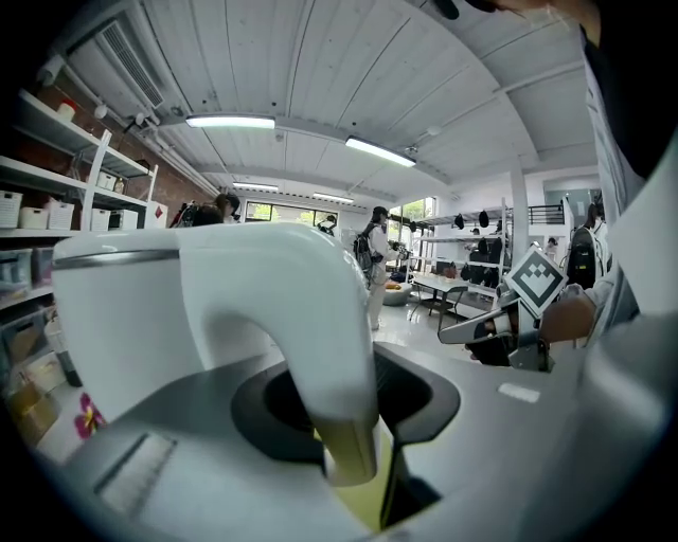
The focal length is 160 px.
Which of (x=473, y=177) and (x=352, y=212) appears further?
(x=352, y=212)

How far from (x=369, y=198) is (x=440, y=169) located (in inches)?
79.30

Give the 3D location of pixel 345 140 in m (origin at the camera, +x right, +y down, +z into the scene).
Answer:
(0.078, -1.901, 1.983)

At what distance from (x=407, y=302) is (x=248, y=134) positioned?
4.342m

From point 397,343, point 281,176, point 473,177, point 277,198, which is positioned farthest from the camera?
point 277,198

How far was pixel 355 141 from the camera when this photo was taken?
5.772 feet

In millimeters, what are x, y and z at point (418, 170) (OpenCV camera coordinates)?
(1468, -1843, 2551)

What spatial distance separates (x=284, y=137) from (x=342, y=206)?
2770 mm

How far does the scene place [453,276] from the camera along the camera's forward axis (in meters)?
2.208

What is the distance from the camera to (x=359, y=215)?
476.8 centimetres

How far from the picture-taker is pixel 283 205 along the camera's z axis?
4.479m

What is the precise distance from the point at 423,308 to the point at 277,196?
15.911 ft

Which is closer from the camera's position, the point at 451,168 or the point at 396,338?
the point at 396,338

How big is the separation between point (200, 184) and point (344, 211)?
158.05 inches

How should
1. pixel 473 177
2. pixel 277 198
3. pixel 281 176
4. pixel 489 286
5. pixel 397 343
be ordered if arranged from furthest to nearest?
pixel 277 198 > pixel 281 176 > pixel 473 177 > pixel 489 286 > pixel 397 343

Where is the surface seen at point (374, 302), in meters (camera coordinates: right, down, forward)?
(0.404, 0.398, 1.863)

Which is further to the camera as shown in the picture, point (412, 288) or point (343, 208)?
point (343, 208)

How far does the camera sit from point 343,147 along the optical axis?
7.985 feet

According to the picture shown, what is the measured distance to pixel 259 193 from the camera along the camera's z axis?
13.957ft

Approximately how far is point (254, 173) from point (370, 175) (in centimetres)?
268.8

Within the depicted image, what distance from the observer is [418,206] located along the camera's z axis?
15.389 ft

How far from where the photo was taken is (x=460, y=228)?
2236mm

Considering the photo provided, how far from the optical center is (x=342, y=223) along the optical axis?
474.1 centimetres
